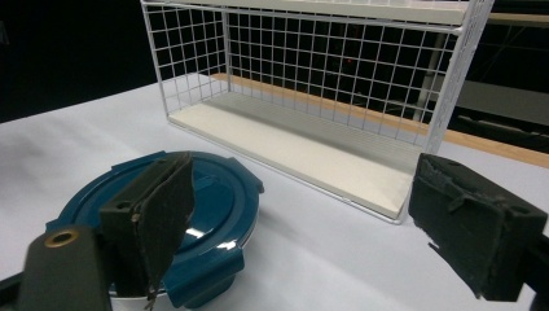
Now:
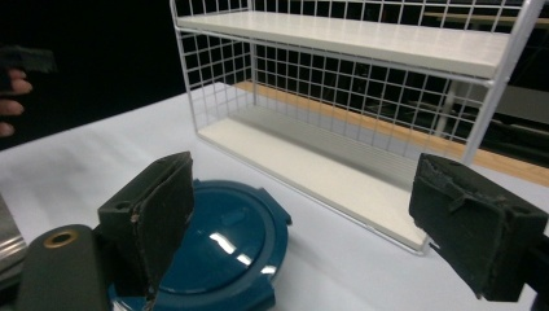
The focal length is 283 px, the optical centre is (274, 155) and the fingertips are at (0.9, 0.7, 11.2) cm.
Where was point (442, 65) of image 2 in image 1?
[417, 16]
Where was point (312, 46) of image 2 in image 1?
[286, 8]
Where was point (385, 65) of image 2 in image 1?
[361, 22]
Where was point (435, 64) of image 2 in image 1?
[412, 15]
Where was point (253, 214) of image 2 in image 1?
[221, 181]
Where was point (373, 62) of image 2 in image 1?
[349, 20]
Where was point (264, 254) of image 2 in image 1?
[233, 218]
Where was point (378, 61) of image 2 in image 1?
[354, 18]
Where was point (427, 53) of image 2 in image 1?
[404, 6]
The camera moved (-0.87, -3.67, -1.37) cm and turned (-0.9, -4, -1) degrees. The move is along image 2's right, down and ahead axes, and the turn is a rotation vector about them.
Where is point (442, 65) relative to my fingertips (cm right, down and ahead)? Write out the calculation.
In image 1: (417, 16)
Lens distortion: small
With the camera's turn undone = (417, 16) rotated by (0.9, 4, 1) degrees = (447, 8)
Parallax in y = 8 - 65 = -57 px
Pixels from centre = 8 - 155 = -147 px
Depth = (focal length · move down - pixels from centre · move ahead) / parallax = (283 · (-3.67) - (-147) · (-1.37)) / (-57) = (-1038.61 - 201.39) / (-57) = -1240 / (-57) = 21.8 cm
Right of the camera ≈ 13.1 cm
Down from the camera ≈ -7.0 cm
From the fingertips = (right, down, depth) - fingertips = (13.1, -7.0, 21.8) - (0.9, 0.7, 11.2) = (12.2, -7.7, 10.6) cm
Between the fingers? no
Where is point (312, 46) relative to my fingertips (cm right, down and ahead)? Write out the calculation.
In image 1: (286, 8)
Lens distortion: small
With the camera's turn undone = (286, 8) rotated by (0.9, 4, 1) degrees = (309, 2)
Parallax in y = 2 - 46 = -44 px
Pixels from centre = 2 - 155 = -153 px
Depth = (focal length · move down - pixels from centre · move ahead) / parallax = (283 · (-3.67) - (-153) · (-1.37)) / (-44) = (-1038.61 - 209.61) / (-44) = -1248.22 / (-44) = 28.4 cm
Right of the camera = (x - centre x) · depth / focal length = (312 - 274) · 28.4 / 283 = 3.8 cm
Down from the camera = (y - centre y) · depth / focal length = (46 - 155) · 28.4 / 283 = -10.9 cm
From the fingertips = (right, down, depth) - fingertips = (3.8, -10.9, 28.4) - (0.9, 0.7, 11.2) = (2.9, -11.6, 17.2) cm
Between the fingers? no
